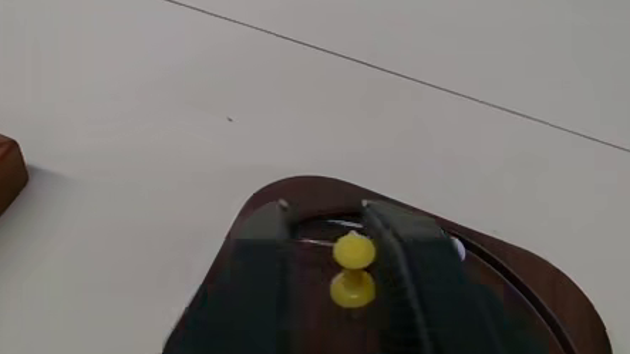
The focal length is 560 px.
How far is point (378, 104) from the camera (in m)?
0.191
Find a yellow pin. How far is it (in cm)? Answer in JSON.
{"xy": [353, 266], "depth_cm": 9.5}
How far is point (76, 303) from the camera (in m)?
0.130
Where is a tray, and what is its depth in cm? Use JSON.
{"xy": [559, 320], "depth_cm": 13.5}
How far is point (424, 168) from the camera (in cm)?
17.4
